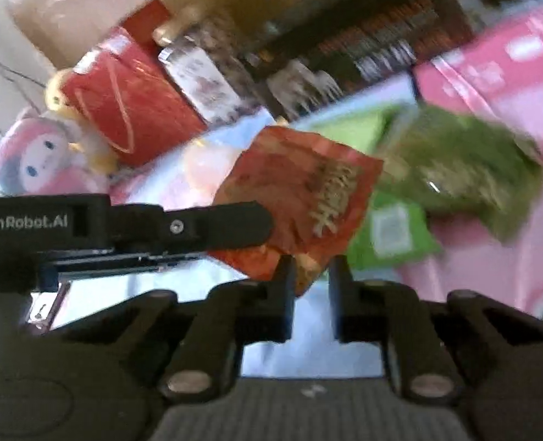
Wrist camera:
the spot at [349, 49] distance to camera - 29.8 cm
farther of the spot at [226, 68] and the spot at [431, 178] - the spot at [226, 68]
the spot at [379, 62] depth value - 29.8 cm
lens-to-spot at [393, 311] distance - 8.2 cm
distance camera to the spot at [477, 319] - 7.3 cm
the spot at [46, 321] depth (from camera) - 41.5 cm
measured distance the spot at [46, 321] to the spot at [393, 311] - 45.1 cm
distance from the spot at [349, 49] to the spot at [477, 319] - 27.5 cm
